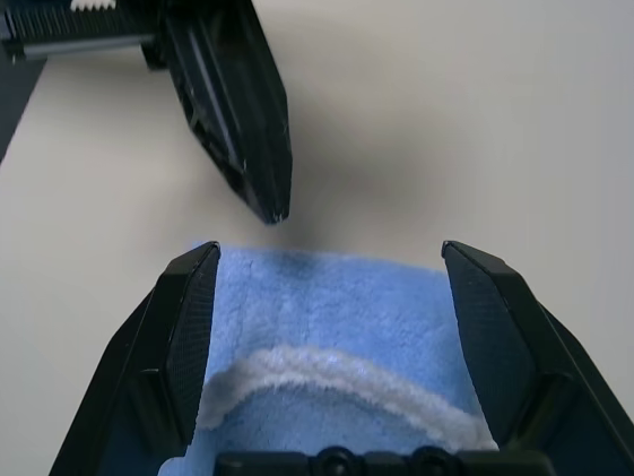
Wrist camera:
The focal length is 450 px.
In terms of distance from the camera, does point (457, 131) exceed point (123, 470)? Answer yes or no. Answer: yes
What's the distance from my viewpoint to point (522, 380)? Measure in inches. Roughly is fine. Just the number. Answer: 3
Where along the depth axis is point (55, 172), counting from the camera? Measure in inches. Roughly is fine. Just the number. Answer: 8
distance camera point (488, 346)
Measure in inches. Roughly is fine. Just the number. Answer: 4
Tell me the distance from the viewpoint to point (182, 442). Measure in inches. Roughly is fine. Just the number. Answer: 4
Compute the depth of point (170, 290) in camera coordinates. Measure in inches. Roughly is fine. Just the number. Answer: 4
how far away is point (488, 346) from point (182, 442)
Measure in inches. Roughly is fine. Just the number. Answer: 3
